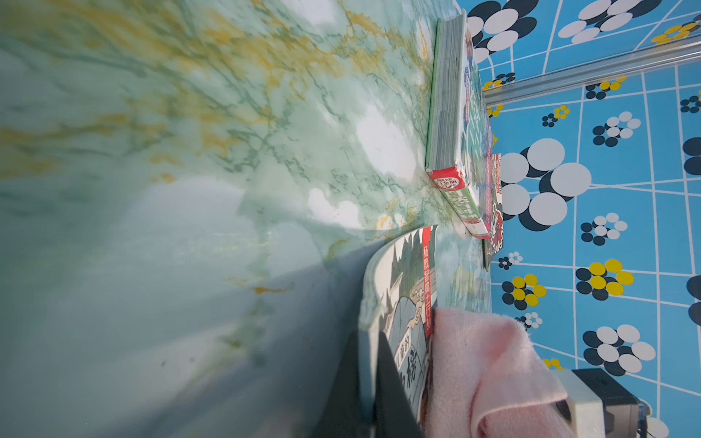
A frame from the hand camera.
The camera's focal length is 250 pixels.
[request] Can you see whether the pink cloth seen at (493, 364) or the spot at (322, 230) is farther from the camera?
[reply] The pink cloth seen at (493, 364), I'd say.
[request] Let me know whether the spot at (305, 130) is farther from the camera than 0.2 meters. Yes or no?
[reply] No.
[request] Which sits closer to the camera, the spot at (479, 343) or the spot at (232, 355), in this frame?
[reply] I'd say the spot at (232, 355).
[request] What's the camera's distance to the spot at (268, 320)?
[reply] The depth is 0.085 meters.
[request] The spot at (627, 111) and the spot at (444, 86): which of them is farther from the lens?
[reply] The spot at (627, 111) is the more distant one.
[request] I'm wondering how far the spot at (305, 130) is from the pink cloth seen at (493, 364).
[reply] Best guess: 0.197 meters.
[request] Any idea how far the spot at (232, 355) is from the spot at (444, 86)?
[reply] Somewhere around 0.262 meters.
